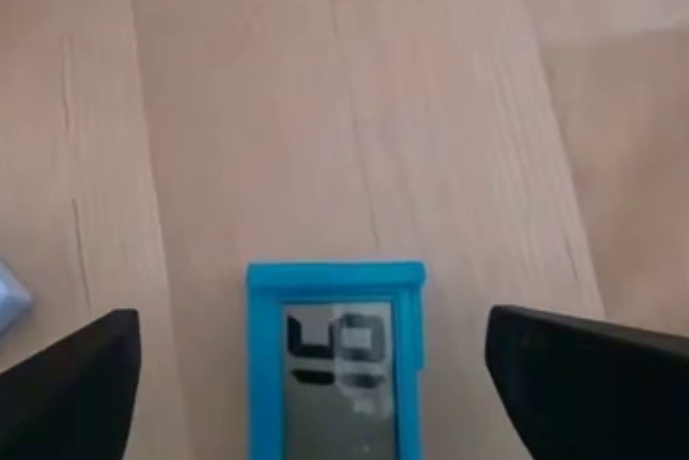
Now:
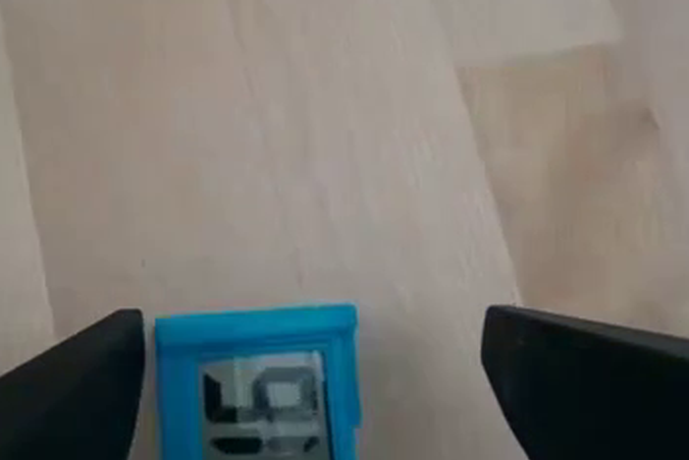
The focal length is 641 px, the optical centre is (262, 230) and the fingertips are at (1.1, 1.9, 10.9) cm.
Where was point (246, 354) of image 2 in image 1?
[324, 300]
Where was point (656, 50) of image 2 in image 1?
out of view
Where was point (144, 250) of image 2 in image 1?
[243, 205]
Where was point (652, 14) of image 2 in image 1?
out of view
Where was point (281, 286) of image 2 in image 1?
[361, 241]
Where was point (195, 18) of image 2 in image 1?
[294, 5]
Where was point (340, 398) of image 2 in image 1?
[406, 344]
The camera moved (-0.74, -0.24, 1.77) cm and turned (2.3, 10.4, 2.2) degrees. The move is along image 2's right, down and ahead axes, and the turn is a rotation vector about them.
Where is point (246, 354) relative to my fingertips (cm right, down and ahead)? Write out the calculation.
Match in image 1: (324, 300)
Lens distortion: small
With the camera's turn undone = (324, 300) rotated by (-2.3, -10.4, -2.2) degrees = (211, 326)
Parallax in x = 211 - 246 = -35 px
Pixels from centre = 211 - 262 = -51 px
Depth = (focal length * move right - pixels from centre * move ahead) / parallax = (641 * (-0.74) - (-51) * 1.77) / (-35) = (-474.34 - (-90.27)) / (-35) = -384.07 / (-35) = 11.0 cm
Right of the camera = (x - centre x) * depth / focal length = (246 - 262) * 11.0 / 641 = -0.3 cm
Down from the camera = (y - centre y) * depth / focal length = (354 - 230) * 11.0 / 641 = 2.1 cm
Offset = (right, down, depth) - fingertips = (-0.3, 2.1, 11.0) - (1.1, 1.9, 10.9) = (-1.4, 0.2, 0.1) cm
Between the fingers? yes
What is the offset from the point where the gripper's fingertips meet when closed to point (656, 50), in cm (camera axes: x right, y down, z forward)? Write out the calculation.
Match in image 1: out of view, so can't triangulate
Estimated depth: about 15.5 cm
Right of the camera = (x - centre x) * depth / focal length = (656 - 262) * 15.5 / 641 = 9.5 cm
Down from the camera = (y - centre y) * depth / focal length = (50 - 230) * 15.5 / 641 = -4.4 cm
Offset = (right, down, depth) - fingertips = (9.5, -4.4, 15.5) - (1.1, 1.9, 10.9) = (8.4, -6.3, 4.6) cm
Between the fingers? no
